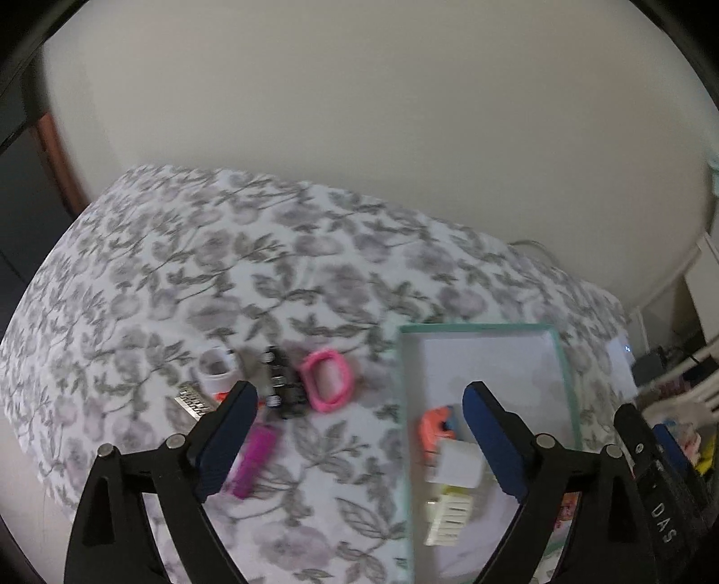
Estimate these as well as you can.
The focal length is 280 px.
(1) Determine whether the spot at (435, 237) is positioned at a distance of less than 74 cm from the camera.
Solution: yes
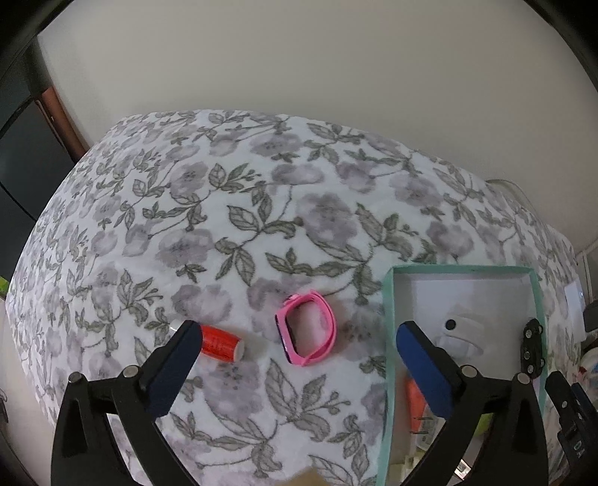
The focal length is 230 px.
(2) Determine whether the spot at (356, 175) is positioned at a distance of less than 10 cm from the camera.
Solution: no
